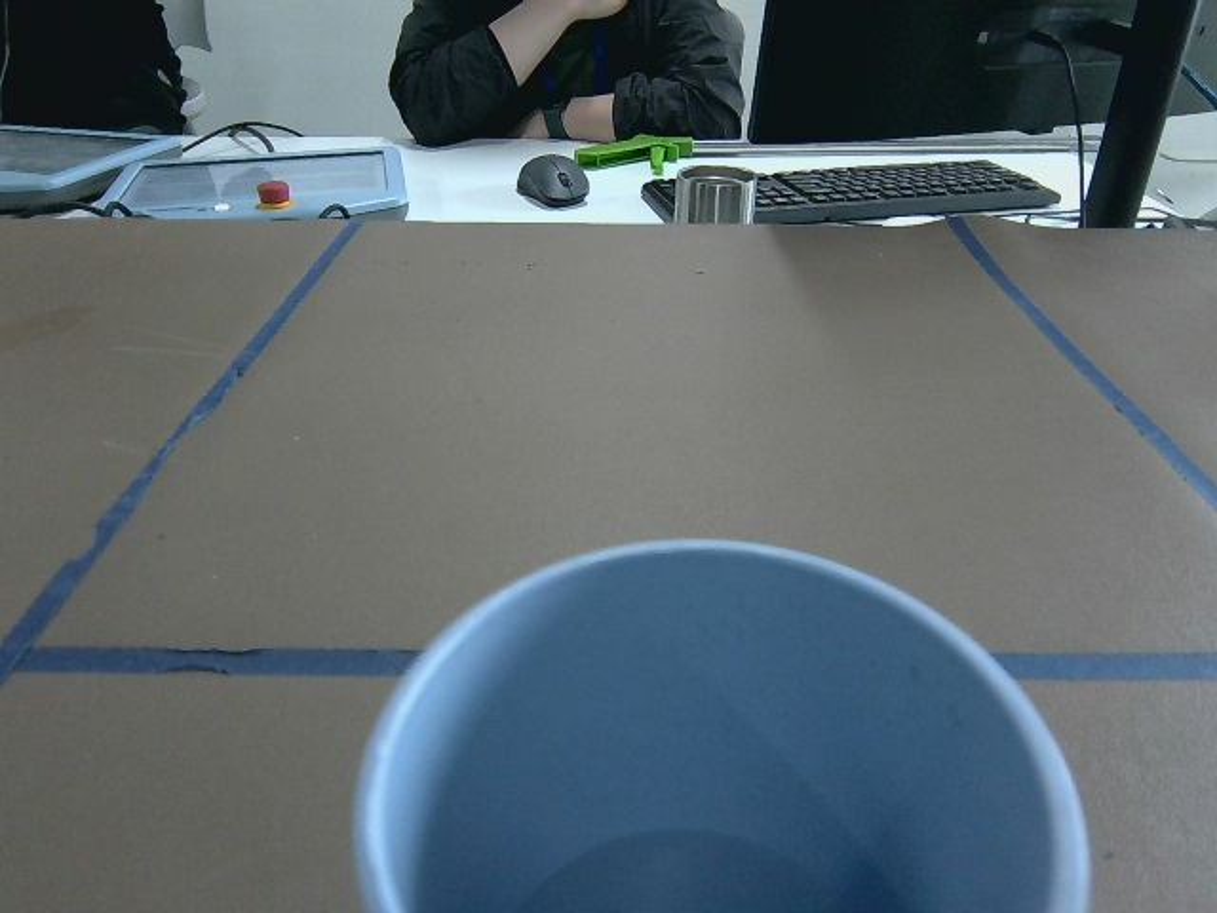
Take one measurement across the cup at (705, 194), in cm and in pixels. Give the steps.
Real size ~ 5.5 cm
Endpoints: (676, 194), (753, 194)
Size in the image = 753 - 676 = 77 px
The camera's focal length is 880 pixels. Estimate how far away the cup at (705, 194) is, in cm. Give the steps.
Depth = focal length * real size / size in the image = 880 * 5.5 / 77 = 62.9 cm
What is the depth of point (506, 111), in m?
1.190
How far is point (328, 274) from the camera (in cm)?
51.1
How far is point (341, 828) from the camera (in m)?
0.207
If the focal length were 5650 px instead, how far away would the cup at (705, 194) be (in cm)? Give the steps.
Depth = focal length * real size / size in the image = 5650 * 5.5 / 77 = 403.6 cm
